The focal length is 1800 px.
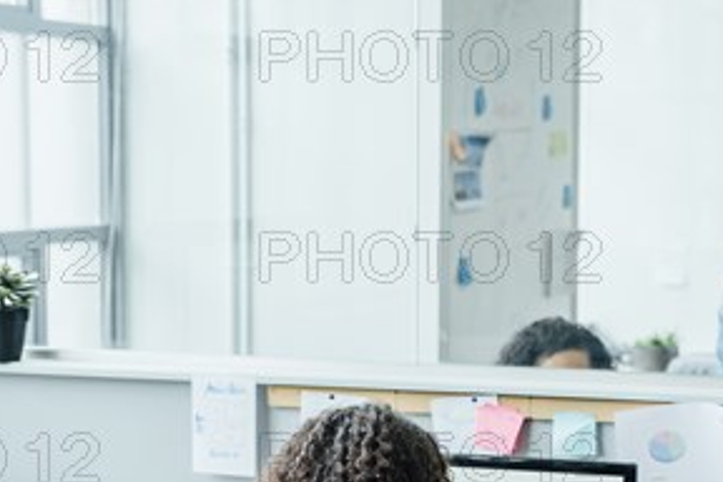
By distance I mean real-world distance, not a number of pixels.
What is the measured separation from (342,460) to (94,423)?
1.03 metres

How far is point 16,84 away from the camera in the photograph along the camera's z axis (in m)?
4.64

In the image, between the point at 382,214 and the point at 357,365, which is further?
the point at 382,214

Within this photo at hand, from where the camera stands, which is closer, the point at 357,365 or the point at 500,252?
the point at 357,365

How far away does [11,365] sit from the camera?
289 cm

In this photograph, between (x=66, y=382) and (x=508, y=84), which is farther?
(x=508, y=84)

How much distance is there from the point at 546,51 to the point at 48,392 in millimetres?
2234

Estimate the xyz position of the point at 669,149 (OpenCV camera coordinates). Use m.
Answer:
(0.78, -0.23, 4.55)

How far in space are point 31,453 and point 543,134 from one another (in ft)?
7.07

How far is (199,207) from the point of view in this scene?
4935mm

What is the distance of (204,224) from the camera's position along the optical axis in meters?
4.93

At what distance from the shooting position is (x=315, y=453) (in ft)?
6.21

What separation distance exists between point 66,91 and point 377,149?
33.4 inches

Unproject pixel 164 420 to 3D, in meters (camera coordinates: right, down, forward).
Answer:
(-0.30, 0.27, 2.77)

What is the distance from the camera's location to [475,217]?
15.1ft

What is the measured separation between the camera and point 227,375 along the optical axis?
2.71m

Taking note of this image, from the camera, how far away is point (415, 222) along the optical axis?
4542mm

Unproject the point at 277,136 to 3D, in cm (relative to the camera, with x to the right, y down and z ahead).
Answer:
(-22, -28, 484)

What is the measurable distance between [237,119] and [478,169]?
0.71 meters

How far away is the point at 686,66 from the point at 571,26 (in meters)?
0.34

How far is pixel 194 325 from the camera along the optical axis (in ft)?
16.1
